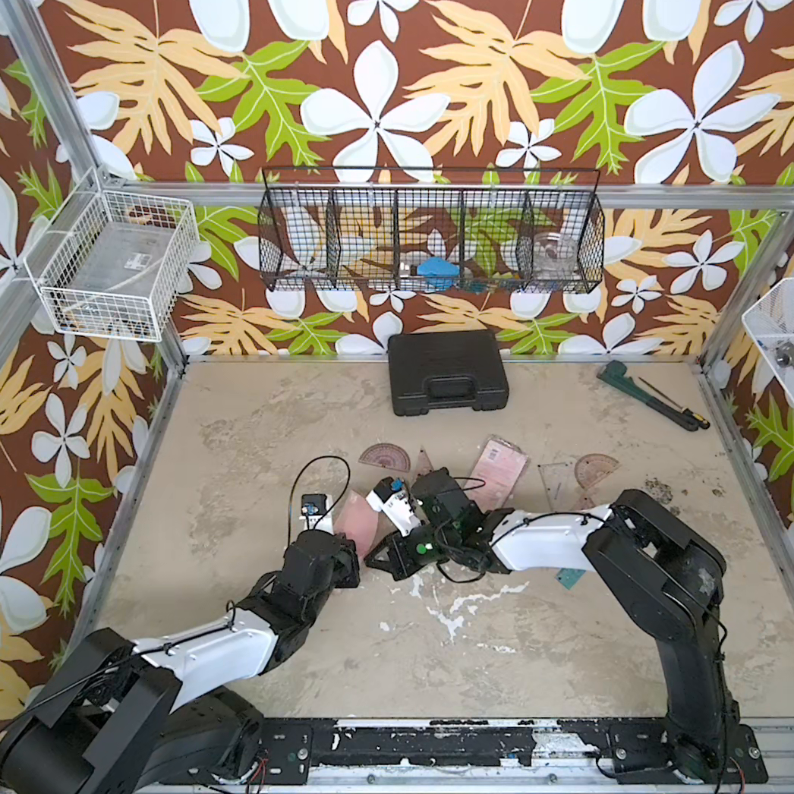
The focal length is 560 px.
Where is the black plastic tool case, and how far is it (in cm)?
(427, 369), 117.1 cm
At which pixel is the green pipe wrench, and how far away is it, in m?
(613, 372), 1.195 m
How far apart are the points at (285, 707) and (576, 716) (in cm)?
41.7
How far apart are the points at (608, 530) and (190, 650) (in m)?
0.423
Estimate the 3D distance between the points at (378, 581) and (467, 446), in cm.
31.6
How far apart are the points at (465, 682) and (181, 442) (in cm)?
69.1
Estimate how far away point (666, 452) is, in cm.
108.6
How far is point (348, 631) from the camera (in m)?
0.869
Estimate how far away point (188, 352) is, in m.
1.264
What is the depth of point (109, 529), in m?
1.020
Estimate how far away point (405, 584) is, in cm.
91.3
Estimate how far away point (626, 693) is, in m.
0.816
